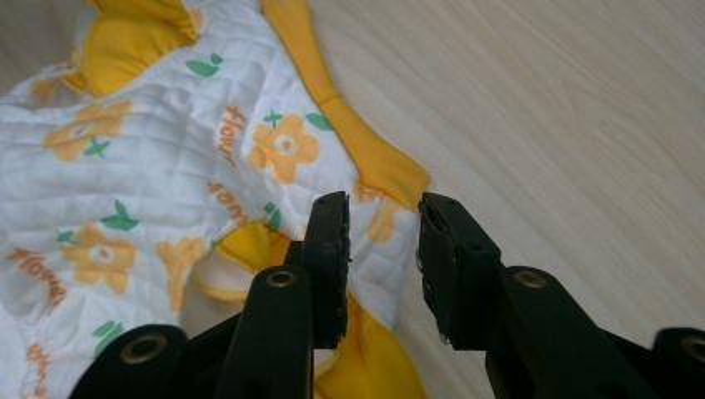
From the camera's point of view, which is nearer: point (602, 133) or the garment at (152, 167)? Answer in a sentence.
The garment at (152, 167) is nearer the lens.
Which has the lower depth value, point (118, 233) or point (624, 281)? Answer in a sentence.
It looks like point (118, 233) is nearer.
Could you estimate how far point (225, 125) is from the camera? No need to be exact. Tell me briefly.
15 cm, roughly.
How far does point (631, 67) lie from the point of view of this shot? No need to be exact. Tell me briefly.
18 cm or so.
